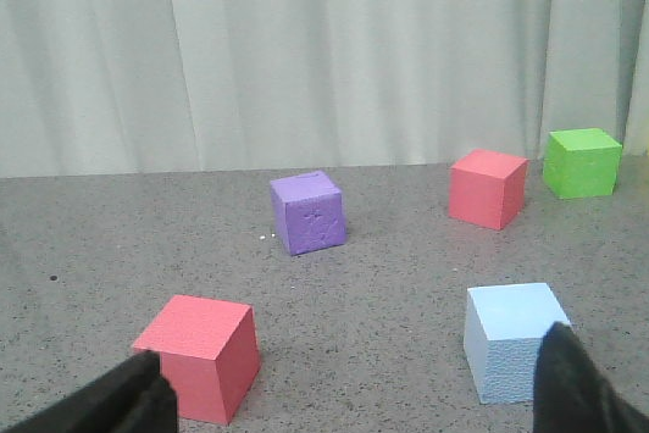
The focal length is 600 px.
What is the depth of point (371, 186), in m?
0.731
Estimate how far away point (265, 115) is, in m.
0.747
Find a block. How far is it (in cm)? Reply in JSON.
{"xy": [204, 340], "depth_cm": 39.6}
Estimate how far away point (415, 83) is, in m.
0.731
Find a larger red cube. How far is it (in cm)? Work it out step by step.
Pixel: (486, 179)
Opposite edges: (484, 226), (491, 151)
Apparent span = √((491 − 484)² + (226 − 151)²) = 75 px
True span ≈ 8.3 cm
Depth = focal length × true span ÷ apparent span = 600 × 8.3 ÷ 75 = 66.4 cm
